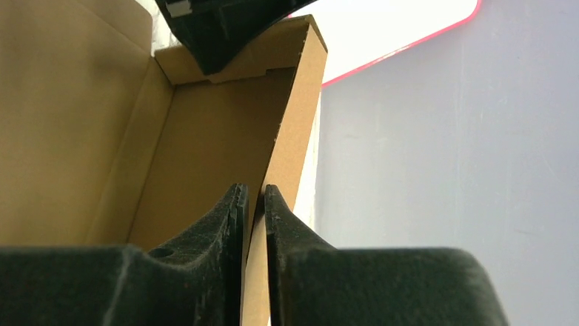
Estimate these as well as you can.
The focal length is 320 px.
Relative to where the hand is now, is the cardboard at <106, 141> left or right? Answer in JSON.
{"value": "left"}
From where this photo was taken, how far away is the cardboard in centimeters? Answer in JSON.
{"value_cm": 21.7}
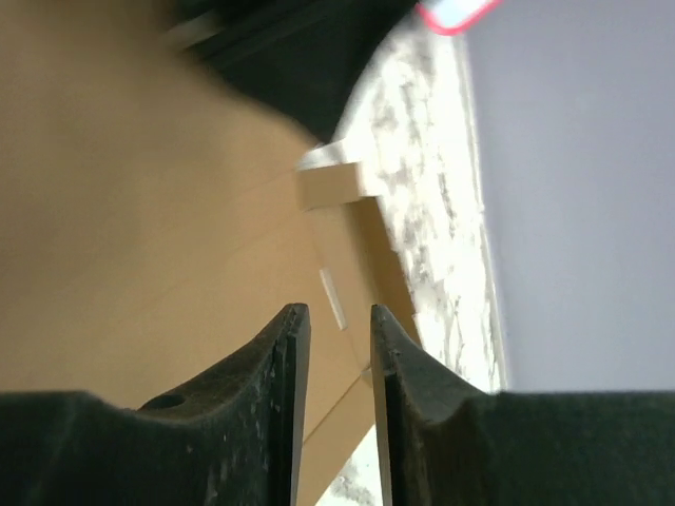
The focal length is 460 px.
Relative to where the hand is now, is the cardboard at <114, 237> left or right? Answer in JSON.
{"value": "left"}
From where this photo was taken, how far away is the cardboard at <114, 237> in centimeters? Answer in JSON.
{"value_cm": 20.5}
